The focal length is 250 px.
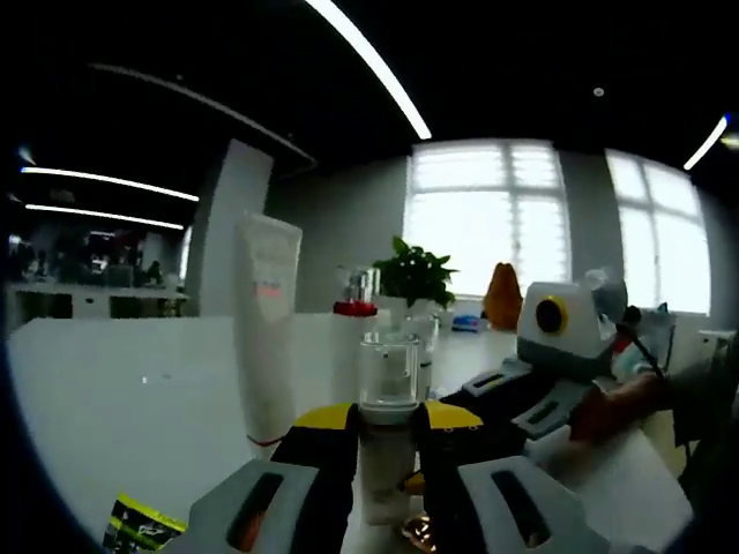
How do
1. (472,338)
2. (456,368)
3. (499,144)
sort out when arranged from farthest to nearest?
1. (499,144)
2. (472,338)
3. (456,368)

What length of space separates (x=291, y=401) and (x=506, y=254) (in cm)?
229.4

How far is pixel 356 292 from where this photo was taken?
0.240m

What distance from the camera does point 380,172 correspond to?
2.608m

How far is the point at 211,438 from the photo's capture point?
15.1 centimetres

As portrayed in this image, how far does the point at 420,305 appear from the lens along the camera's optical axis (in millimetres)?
922

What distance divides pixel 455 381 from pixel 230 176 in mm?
2866

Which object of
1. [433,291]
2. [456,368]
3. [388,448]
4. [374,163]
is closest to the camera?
[388,448]

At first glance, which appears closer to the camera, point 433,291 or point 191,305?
point 433,291

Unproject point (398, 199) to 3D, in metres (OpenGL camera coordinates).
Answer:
(0.187, 0.989, -2.497)

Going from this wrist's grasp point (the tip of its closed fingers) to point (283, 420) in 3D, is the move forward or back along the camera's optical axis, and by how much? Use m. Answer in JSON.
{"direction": "forward", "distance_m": 0.023}

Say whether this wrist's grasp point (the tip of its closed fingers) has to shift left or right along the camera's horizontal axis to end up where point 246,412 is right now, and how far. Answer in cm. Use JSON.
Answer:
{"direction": "left", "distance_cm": 8.9}

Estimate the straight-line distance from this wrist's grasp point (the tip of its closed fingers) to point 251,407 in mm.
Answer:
88

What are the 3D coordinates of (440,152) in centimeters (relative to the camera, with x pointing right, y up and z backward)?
(65.2, 153.0, -234.5)

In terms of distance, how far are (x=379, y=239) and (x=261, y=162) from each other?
177.5cm

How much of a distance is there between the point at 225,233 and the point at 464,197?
8.311 ft

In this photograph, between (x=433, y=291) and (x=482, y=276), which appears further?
(x=482, y=276)

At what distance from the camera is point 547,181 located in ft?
6.030

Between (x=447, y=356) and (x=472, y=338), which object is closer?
(x=447, y=356)

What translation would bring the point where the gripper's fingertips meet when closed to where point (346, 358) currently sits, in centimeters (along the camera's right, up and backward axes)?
(-3.1, -1.5, -10.6)

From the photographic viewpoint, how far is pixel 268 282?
0.467 feet

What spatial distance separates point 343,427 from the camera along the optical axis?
90 mm

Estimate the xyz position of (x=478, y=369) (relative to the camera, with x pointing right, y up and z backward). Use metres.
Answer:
(0.196, -0.159, -0.450)

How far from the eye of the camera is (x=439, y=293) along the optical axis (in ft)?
3.112

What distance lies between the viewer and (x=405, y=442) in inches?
4.04

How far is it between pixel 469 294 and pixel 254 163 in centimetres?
281.2

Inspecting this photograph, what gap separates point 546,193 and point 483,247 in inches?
35.37
